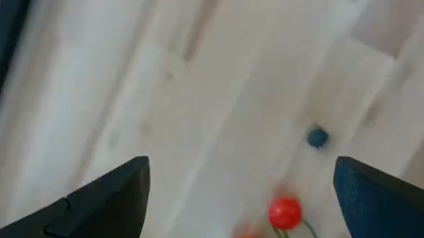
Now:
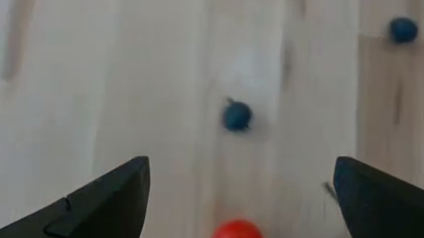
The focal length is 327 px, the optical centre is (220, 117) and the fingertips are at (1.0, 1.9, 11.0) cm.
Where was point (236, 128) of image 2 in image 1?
[314, 145]
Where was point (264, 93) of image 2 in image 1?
[343, 127]
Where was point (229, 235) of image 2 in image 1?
[282, 206]
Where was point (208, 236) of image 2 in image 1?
[270, 202]
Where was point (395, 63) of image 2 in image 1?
out of view
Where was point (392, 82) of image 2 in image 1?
out of view
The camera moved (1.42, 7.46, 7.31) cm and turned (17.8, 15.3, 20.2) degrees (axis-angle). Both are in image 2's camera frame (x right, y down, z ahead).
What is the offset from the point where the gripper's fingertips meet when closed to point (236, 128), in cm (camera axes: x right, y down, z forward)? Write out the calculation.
Same point in image 1: (314, 145)
Lens distortion: small
Corrected for the turn = (314, 145) rotated by (-17.8, -15.3, -20.2) degrees = (250, 228)
Shift in y = 228 - 128 = 100 px
Pixels from centre = 228 - 117 = 111 px
Depth = (focal length * move down - pixels from centre * move ahead) / shift = (327 * 7.46 - 111 * 7.31) / 100 = (2439.42 - 811.41) / 100 = 1628.01 / 100 = 16.3 cm
Right of the camera = (x - centre x) * depth / focal length = (236 - 220) * 16.3 / 327 = 0.8 cm
Down from the camera = (y - centre y) * depth / focal length = (128 - 117) * 16.3 / 327 = 0.5 cm
Offset = (right, down, depth) - fingertips = (0.8, 0.5, 16.3) - (1.0, 1.9, 11.0) = (-0.2, -1.4, 5.3) cm
If I closed now, would that point be between the fingertips? no
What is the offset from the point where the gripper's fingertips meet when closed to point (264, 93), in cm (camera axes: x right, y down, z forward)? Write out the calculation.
Same point in image 1: (343, 127)
Lens distortion: small
Corrected for the turn = (343, 127) rotated by (-17.8, -15.3, -20.2) degrees = (268, 199)
Shift in y = 199 - 93 = 106 px
Pixels from centre = 199 - 117 = 82 px
Depth = (focal length * move down - pixels from centre * move ahead) / shift = (327 * 7.46 - 82 * 7.31) / 106 = (2439.42 - 599.42) / 106 = 1840 / 106 = 17.4 cm
Right of the camera = (x - centre x) * depth / focal length = (264 - 220) * 17.4 / 327 = 2.3 cm
Down from the camera = (y - centre y) * depth / focal length = (93 - 117) * 17.4 / 327 = -1.3 cm
Offset = (right, down, depth) - fingertips = (2.3, -1.3, 17.4) - (1.0, 1.9, 11.0) = (1.3, -3.2, 6.4) cm
If I closed now, would that point be between the fingertips? no
